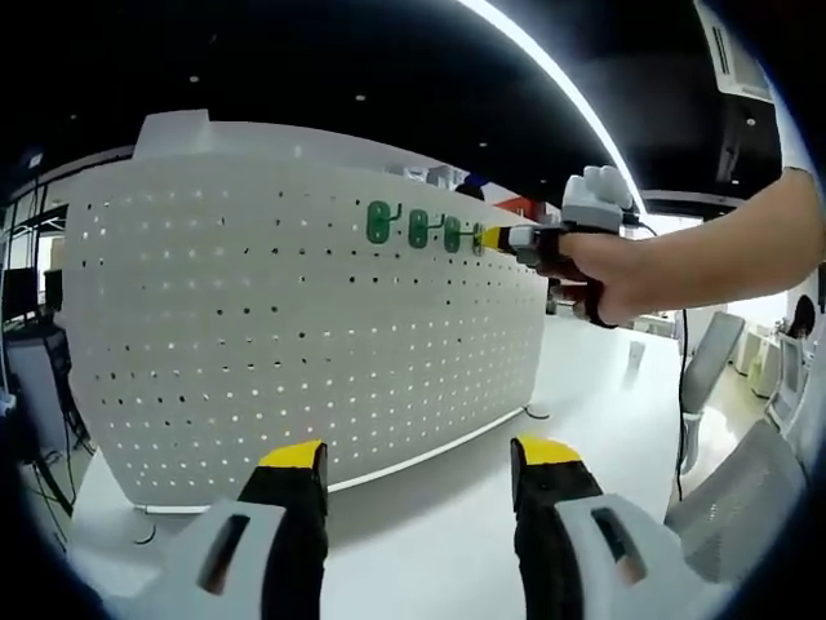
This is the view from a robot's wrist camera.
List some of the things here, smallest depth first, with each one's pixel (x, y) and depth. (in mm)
- white pegboard: [223, 311]; 193 mm
- green hook: [380, 218]; 266 mm
- green hook: [420, 226]; 296 mm
- green hook: [453, 234]; 327 mm

